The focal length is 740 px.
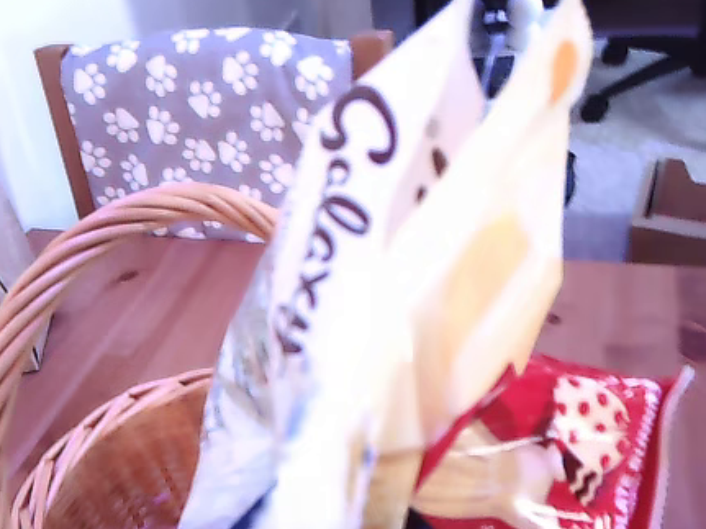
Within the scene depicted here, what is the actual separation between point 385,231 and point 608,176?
220.8cm

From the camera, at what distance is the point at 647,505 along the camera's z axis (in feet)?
0.482

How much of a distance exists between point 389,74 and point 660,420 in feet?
0.320

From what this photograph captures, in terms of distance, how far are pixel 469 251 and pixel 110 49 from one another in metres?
0.647

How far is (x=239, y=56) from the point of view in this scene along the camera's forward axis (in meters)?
0.621

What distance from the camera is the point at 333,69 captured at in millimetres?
599

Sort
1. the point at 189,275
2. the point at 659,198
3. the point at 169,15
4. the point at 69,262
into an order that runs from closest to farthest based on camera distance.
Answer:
the point at 69,262 → the point at 189,275 → the point at 169,15 → the point at 659,198

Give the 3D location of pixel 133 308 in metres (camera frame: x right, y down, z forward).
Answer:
(-0.190, 0.038, 0.630)

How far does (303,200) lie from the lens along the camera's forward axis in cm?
10.0

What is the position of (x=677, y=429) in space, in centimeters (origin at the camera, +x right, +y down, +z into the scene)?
(19.7, 10.1, 46.2)

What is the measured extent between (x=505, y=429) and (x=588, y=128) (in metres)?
2.423

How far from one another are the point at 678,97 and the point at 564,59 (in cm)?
264.6

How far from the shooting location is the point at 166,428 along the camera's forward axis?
36.9cm

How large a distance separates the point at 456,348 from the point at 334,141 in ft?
0.104

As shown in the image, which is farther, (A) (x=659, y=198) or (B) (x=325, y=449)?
(A) (x=659, y=198)

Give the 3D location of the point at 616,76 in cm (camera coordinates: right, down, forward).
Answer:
(89.9, -64.0, 267.7)

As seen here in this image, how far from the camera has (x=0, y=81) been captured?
73.0cm

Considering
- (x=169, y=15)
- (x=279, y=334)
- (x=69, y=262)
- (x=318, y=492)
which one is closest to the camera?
(x=318, y=492)

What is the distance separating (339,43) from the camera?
615 mm

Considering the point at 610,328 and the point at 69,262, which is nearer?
the point at 69,262

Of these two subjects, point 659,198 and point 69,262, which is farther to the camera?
point 659,198

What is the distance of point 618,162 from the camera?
2.225 meters

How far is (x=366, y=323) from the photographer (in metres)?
0.089
